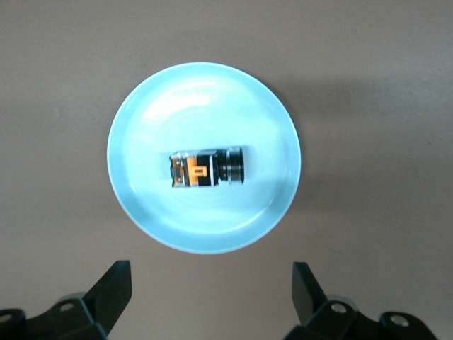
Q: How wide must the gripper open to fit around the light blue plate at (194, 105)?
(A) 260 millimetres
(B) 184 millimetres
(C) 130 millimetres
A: B
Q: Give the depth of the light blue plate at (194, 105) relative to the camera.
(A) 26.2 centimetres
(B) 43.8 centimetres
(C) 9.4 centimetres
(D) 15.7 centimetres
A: A
